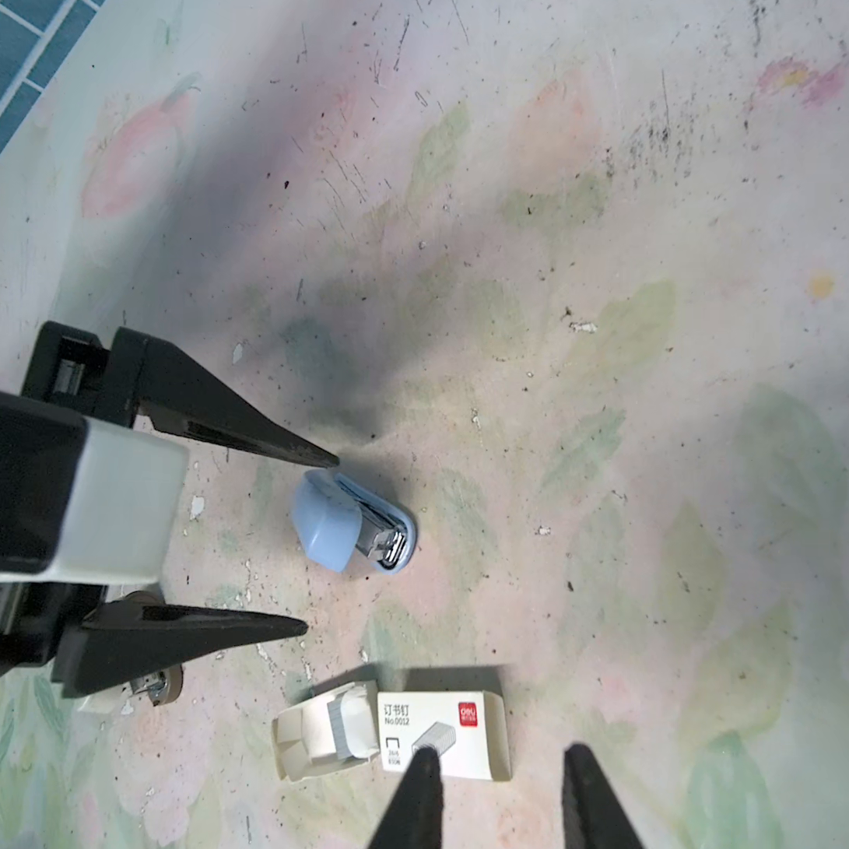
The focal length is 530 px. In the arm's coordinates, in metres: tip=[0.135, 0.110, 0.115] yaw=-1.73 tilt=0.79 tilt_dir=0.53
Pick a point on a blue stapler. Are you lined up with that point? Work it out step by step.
Blue stapler: at (353, 525)
Spot straight below the gripper: (654, 655)
Gap right in the image ≈ -0.110 m
Gap up in the image ≈ 0.043 m
Image right, in the arm's axes = (cos(yaw), sin(yaw)) = (cos(-1.73), sin(-1.73)) = (-0.159, -0.987)
Image up, in the arm's axes = (-sin(yaw), cos(yaw)) = (0.987, -0.159)
Move = gap right × image right + gap up × image up = -0.110 × (-0.159, -0.987) + 0.043 × (0.987, -0.159) = (0.060, 0.102) m
New position = tip + move = (0.135, 0.110) + (0.060, 0.102) = (0.195, 0.212) m
Distance to move = √(0.060² + 0.102²) = 0.118 m
Lined up (within 0.02 m)? 0.118 ≥ 0.02, so no
